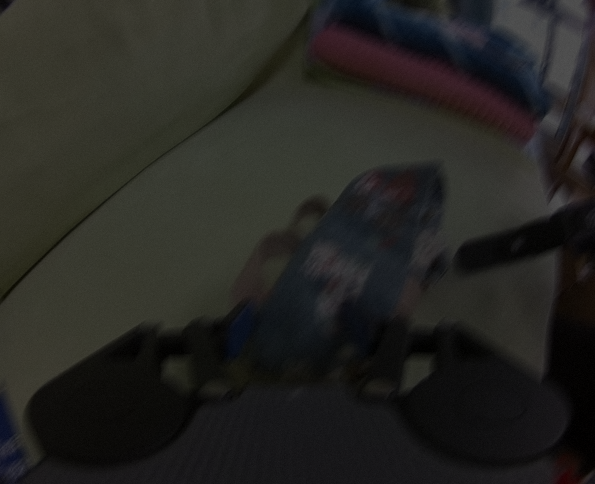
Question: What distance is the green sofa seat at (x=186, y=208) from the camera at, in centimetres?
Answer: 28.8 centimetres.

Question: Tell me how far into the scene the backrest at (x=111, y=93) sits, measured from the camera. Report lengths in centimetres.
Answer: 25.5 centimetres.

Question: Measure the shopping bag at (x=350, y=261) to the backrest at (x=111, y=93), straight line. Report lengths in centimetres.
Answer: 35.0 centimetres.

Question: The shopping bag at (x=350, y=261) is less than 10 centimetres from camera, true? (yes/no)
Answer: No.

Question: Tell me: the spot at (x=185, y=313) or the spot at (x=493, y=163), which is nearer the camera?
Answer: The spot at (x=185, y=313).

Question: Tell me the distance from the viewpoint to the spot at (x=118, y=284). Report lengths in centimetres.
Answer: 23.1 centimetres.

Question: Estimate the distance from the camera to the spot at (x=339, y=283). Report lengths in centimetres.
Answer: 15.8 centimetres.

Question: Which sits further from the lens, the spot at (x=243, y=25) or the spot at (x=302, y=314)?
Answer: The spot at (x=243, y=25).

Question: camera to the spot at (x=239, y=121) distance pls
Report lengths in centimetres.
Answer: 41.7 centimetres.

